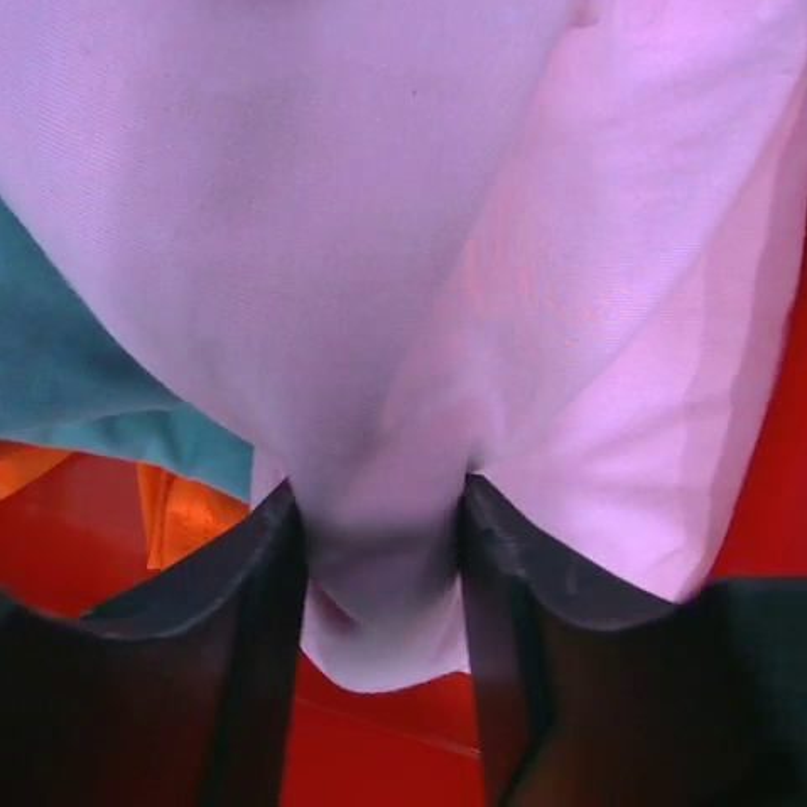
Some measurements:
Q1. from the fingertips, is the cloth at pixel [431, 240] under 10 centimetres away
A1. Yes

